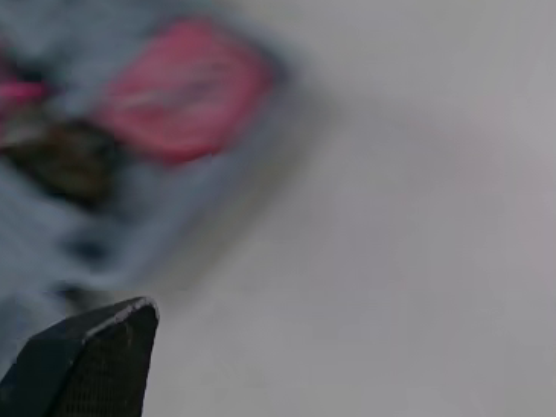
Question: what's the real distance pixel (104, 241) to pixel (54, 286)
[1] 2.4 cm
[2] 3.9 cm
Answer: [1]

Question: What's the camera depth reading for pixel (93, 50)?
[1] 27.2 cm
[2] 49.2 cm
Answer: [1]

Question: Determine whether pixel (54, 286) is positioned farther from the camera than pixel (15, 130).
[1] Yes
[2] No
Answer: [2]

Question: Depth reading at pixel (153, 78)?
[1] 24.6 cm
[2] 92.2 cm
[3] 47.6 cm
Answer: [1]

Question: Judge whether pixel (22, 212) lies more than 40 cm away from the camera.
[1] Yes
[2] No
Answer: [2]

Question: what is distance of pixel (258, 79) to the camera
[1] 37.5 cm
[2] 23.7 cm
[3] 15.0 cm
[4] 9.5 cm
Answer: [2]

